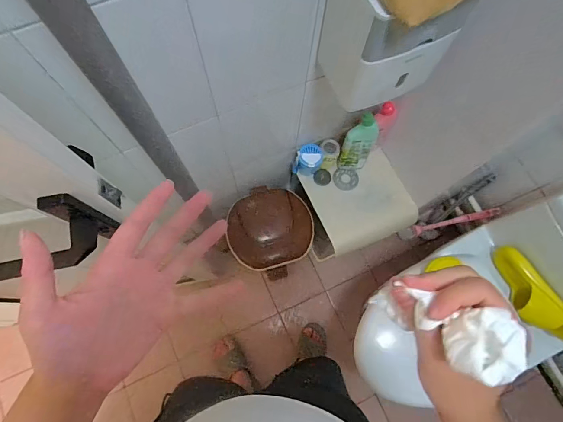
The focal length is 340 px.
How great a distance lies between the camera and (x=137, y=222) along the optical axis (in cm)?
26.8

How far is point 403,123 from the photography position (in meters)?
1.030

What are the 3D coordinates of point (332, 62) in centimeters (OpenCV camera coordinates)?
(9.2, -27.1, 62.5)

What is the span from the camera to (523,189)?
3.237 ft

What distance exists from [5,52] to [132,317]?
356mm

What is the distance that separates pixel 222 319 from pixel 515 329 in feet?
3.810

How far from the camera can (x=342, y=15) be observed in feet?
1.853

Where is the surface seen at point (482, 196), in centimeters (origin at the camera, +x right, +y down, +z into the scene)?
(65.7, -4.6, 112.3)

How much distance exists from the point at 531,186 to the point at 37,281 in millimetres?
1136

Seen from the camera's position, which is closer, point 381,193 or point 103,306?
point 103,306

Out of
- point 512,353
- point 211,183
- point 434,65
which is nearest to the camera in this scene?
point 512,353

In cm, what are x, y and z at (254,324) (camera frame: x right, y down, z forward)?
(-9.9, 42.1, 127.2)

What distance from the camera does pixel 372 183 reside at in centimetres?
108.9

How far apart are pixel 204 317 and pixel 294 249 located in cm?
43.9

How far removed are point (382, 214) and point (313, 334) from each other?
0.515 meters

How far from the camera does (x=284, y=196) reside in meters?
1.093

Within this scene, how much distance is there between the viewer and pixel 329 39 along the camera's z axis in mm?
602

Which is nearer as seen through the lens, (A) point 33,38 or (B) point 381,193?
(A) point 33,38

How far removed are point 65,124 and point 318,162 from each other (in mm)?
661

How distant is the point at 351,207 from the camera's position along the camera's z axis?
1.106 meters

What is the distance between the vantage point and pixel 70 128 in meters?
0.524

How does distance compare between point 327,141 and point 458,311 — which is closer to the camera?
point 458,311

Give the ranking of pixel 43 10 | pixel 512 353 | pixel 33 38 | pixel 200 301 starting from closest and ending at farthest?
pixel 512 353
pixel 43 10
pixel 33 38
pixel 200 301
